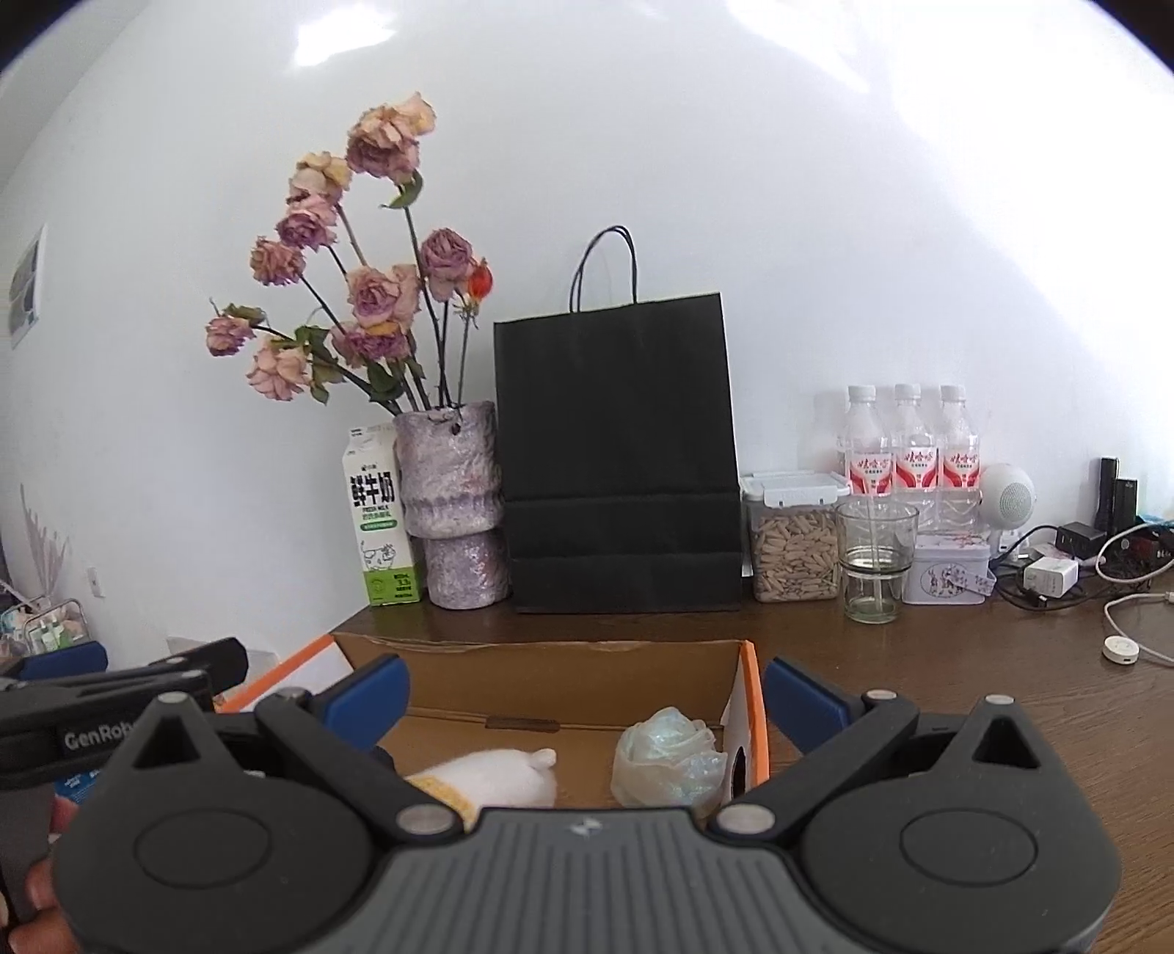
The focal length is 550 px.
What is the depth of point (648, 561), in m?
0.574
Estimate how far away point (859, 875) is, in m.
0.042
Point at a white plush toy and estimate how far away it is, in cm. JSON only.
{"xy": [499, 776], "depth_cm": 26.3}
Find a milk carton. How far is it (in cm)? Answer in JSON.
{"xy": [368, 461], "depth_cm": 64.6}
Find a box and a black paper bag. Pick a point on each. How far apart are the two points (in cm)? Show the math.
Box: pixel (947, 574), depth: about 48.0 cm
Black paper bag: pixel (613, 402), depth: about 55.3 cm
Offset in the image plane: about 39.1 cm
Depth offset = 55.3 - 48.0 = 7.3 cm
Distance = sqrt(offset in the image plane^2 + depth offset^2) = sqrt(39.1^2 + 7.3^2) = 39.8 cm
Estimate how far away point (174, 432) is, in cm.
84.5
